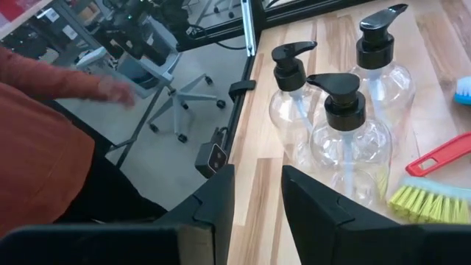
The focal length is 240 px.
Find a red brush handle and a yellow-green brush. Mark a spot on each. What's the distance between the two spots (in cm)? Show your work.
Red brush handle: pixel (455, 148), depth ≈ 26.2 cm
Yellow-green brush: pixel (427, 202), depth ≈ 24.8 cm
Offset in the image plane ≈ 7.0 cm
Depth offset = 26.2 − 24.8 = 1.4 cm
Distance = √(offset in the image plane² + depth offset²) = √(7.0² + 1.4²) = 7.1 cm
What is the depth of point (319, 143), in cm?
22.4
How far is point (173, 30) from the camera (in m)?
0.667
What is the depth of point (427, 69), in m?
0.355
